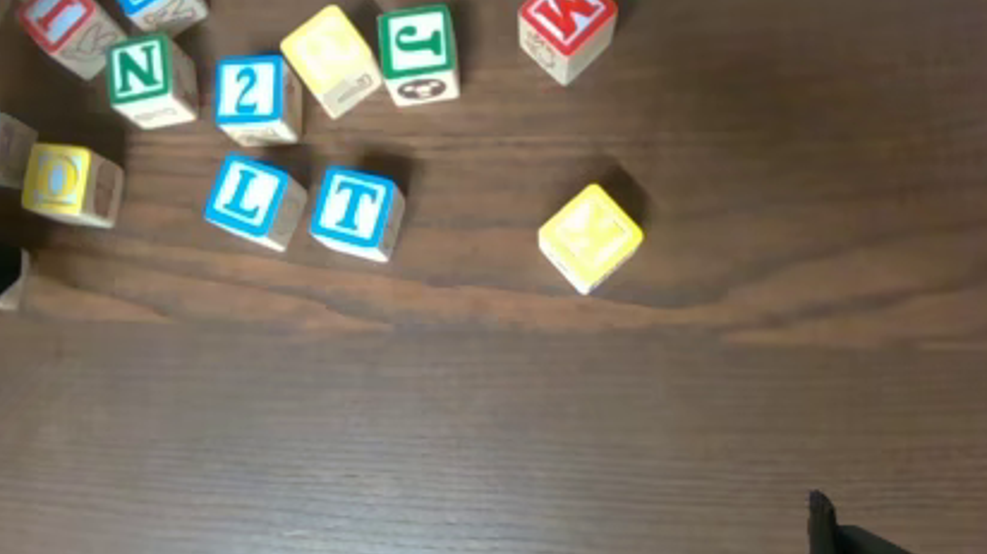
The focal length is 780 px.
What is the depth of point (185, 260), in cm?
36.2
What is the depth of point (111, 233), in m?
0.369
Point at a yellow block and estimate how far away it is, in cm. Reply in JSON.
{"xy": [590, 236], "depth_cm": 30.4}
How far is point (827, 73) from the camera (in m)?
0.324
